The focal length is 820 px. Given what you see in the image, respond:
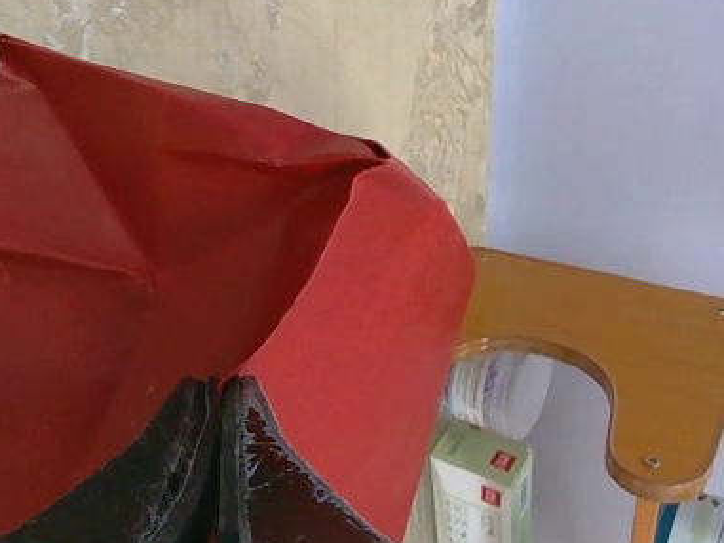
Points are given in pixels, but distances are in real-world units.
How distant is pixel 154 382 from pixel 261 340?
0.024m

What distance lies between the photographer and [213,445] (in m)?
0.106

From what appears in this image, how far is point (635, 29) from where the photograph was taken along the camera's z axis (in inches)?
19.67

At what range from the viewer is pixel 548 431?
0.542 m

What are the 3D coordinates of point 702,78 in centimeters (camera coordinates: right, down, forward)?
(19.4, -11.1, 49.3)

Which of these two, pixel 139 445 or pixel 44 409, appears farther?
pixel 44 409

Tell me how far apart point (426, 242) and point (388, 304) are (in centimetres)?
2.1

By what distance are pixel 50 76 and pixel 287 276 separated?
0.237 feet

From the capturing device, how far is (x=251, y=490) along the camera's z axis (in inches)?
3.49

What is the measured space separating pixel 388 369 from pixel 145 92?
9.0 cm

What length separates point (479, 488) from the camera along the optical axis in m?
0.508

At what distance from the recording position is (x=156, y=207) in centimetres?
17.6

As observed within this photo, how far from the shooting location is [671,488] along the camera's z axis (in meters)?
0.358

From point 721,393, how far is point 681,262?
153 millimetres

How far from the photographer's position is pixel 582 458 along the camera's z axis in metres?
0.547

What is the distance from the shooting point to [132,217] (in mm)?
178

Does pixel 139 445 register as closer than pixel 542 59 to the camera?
Yes

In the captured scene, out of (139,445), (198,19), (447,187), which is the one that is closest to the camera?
(139,445)

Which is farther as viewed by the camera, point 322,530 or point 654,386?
point 654,386

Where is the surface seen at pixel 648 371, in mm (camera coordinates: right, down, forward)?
(138, 48, 418)

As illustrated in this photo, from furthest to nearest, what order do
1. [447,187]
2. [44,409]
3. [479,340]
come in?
[447,187]
[479,340]
[44,409]

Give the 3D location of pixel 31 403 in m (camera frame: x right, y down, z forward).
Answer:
(-0.069, 0.027, 0.163)

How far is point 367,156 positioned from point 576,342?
0.973 ft
